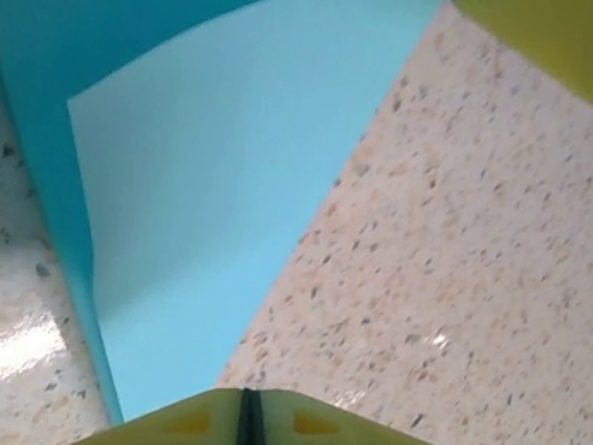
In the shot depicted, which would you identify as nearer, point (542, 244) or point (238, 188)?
point (238, 188)

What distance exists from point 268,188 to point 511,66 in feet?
0.299

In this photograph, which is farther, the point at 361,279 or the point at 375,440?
the point at 361,279

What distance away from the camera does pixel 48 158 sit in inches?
4.44

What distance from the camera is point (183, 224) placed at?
0.439 feet

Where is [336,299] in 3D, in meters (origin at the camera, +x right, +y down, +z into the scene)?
(0.010, 0.019, 0.171)

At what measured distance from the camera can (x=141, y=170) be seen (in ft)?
0.408

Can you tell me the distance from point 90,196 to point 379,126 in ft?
0.250

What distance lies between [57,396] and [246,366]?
0.045 metres

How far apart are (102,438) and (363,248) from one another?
107mm

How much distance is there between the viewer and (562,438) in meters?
0.272

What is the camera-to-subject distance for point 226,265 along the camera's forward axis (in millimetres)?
144

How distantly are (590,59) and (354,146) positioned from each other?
66 millimetres

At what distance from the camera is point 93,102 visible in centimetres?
11.5

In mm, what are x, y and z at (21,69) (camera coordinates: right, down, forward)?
(-45, -25, 106)

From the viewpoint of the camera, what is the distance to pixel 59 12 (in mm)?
108

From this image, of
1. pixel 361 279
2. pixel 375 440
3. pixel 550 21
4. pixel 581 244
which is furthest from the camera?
pixel 581 244

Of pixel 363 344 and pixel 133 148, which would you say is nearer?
pixel 133 148

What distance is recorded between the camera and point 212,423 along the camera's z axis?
3.11 inches

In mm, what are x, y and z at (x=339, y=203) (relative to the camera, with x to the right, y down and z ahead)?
(10, -5, 163)

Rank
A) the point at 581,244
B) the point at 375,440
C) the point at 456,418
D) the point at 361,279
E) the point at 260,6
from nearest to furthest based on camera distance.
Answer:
the point at 375,440, the point at 260,6, the point at 361,279, the point at 456,418, the point at 581,244

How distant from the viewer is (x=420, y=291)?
0.192 meters

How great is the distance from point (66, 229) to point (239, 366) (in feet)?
0.185
